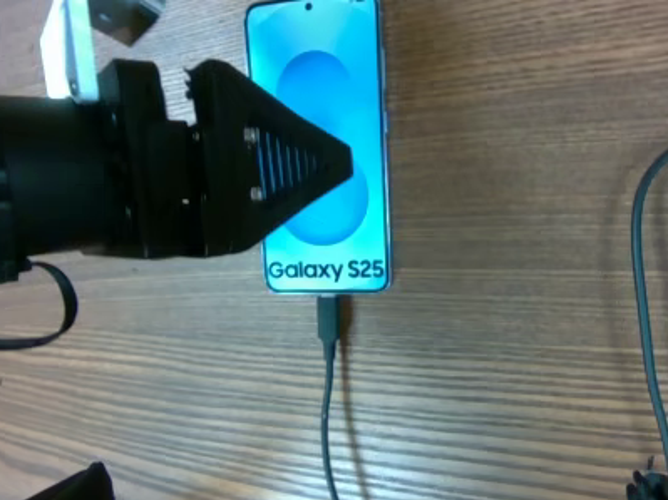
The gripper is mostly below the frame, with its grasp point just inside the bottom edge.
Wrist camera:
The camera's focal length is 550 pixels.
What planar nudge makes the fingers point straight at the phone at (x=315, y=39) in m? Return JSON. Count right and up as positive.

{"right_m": -0.030, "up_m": 0.077}

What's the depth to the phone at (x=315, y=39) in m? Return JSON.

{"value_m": 0.264}

